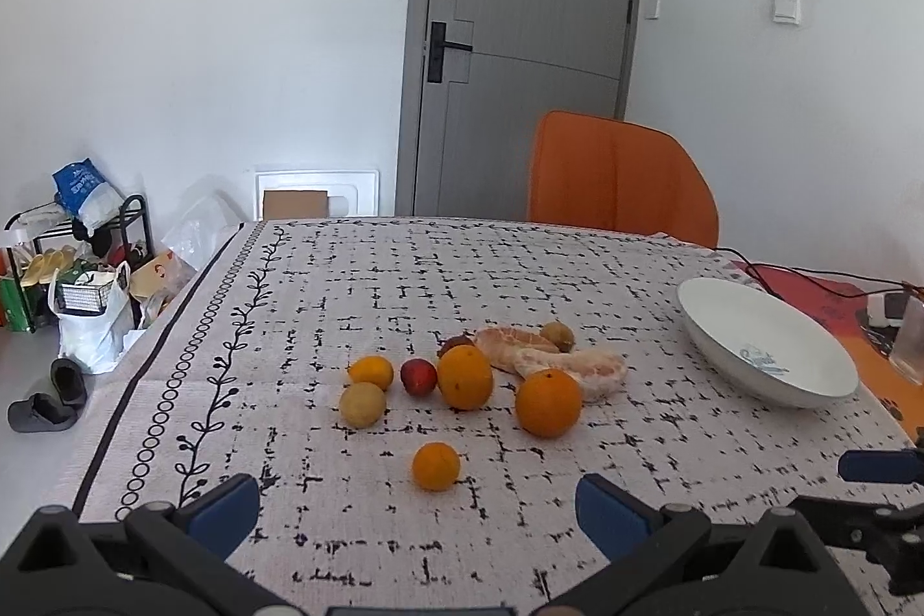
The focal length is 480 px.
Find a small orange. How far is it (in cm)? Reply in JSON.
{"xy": [548, 400], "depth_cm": 27.3}
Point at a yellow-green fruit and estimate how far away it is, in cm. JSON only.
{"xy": [361, 406], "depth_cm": 27.5}
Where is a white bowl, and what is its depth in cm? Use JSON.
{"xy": [761, 344], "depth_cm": 40.0}
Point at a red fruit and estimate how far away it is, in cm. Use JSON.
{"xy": [419, 377], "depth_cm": 29.8}
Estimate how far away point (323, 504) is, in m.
0.230
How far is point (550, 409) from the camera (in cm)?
27.3
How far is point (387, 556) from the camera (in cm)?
20.9
